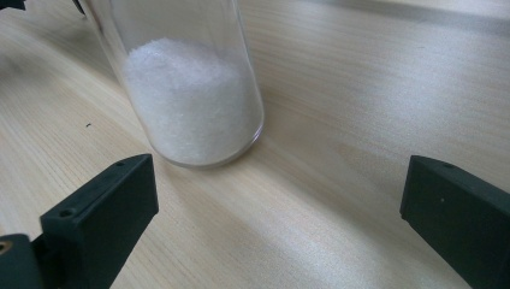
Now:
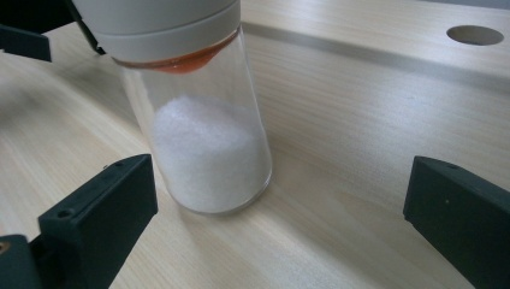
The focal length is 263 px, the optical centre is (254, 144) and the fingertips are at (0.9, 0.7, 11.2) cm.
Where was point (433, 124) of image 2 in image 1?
[447, 74]
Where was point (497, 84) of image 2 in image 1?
out of view
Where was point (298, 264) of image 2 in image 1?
[292, 217]
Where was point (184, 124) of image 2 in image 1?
[160, 59]
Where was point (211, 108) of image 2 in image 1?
[192, 46]
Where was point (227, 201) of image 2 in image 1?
[213, 151]
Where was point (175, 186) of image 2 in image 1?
[153, 132]
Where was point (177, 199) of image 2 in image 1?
[158, 149]
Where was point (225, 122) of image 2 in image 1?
[207, 58]
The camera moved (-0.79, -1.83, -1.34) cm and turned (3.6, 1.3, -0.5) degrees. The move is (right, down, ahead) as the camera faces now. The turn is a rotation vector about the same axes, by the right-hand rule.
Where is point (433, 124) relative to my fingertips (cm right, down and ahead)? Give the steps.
Same point in image 1: (447, 74)
Lens distortion: small
With the camera's turn undone = (447, 74) rotated by (-3.6, -1.3, 0.5) degrees = (436, 94)
Disparity in y = 94 − 124 = -30 px
Pixels from centre = 94 − 144 = -50 px
Depth = (focal length × move down − pixels from centre × move ahead) / disparity = (263 × (-1.83) − (-50) × (-1.34)) / (-30) = (-481.29 − 67) / (-30) = -548.29 / (-30) = 18.3 cm
Right of the camera = (x − centre x) × depth / focal length = (433 − 254) × 18.3 / 263 = 12.5 cm
Down from the camera = (y − centre y) × depth / focal length = (124 − 144) × 18.3 / 263 = -1.4 cm
Offset = (right, down, depth) − fingertips = (12.5, -1.4, 18.3) − (0.9, 0.7, 11.2) = (11.6, -2.1, 7.1) cm
Is that point where the fingertips would close? no
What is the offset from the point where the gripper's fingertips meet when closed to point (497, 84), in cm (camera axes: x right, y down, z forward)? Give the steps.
Same point in image 1: out of view, so can't triangulate
Depth by eye ≈ 19.6 cm
Right of the camera ≈ 18.3 cm
Down from the camera ≈ -4.5 cm
Offset = (right, down, depth) − fingertips = (18.3, -4.5, 19.6) − (0.9, 0.7, 11.2) = (17.4, -5.2, 8.4) cm
Is that point where the fingertips would close? no
